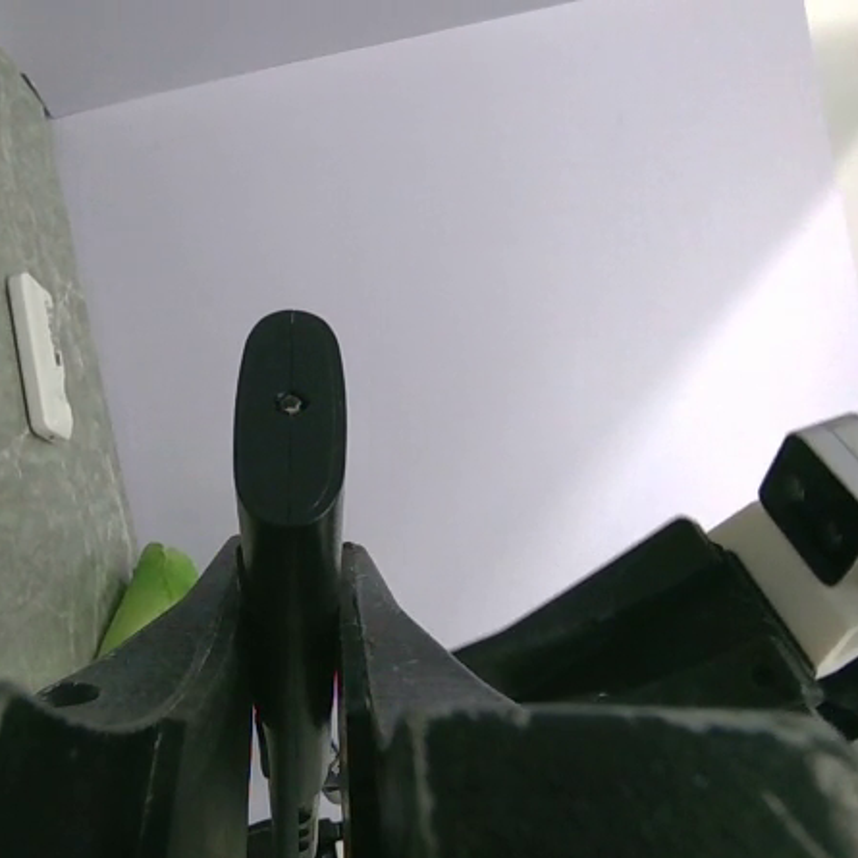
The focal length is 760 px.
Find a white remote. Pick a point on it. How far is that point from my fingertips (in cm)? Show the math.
Where the fingertips would meet: at (304, 557), depth: about 14.9 cm
White remote: at (49, 403), depth: about 57.5 cm
Forward = object depth - fingertip depth = 57.5 - 14.9 = 42.6 cm
Right of the fingertips: about -21.2 cm
Down from the fingertips: about -6.6 cm
Distance = sqrt(forward^2 + right^2 + down^2) = sqrt(42.6^2 + (-21.2)^2 + (-6.6)^2) = 48.0 cm
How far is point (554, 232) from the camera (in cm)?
84.6
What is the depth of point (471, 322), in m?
0.84
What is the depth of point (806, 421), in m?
0.84
